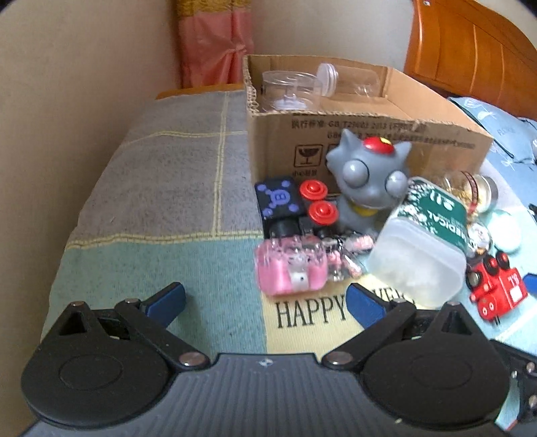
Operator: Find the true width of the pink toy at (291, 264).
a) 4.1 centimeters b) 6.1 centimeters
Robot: a
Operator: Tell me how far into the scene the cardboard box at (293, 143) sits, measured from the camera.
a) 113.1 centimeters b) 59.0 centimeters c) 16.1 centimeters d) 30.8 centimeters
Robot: c
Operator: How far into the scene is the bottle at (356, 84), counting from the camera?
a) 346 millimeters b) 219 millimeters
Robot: a
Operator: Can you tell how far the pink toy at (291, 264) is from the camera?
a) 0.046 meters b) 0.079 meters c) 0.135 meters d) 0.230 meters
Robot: c
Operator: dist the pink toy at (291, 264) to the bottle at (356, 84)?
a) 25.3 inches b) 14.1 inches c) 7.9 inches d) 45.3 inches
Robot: b
